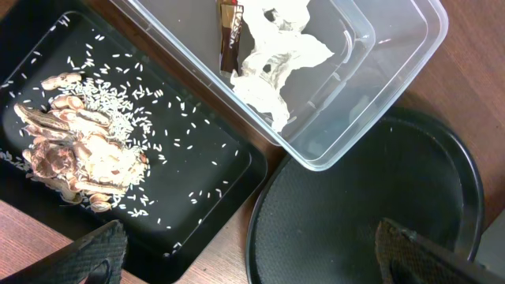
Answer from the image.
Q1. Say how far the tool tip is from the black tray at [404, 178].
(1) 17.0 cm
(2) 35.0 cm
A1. 2

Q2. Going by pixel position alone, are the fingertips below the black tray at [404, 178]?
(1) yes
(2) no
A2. 1

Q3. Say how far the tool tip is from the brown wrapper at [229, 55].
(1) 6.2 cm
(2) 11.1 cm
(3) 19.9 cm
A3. 3

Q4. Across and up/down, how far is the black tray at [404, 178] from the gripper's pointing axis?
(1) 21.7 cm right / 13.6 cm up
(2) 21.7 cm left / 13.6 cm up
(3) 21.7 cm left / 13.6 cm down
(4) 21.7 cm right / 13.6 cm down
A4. 4

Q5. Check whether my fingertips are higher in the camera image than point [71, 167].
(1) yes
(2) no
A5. 2

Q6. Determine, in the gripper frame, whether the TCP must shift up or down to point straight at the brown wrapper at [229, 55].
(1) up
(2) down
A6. 1

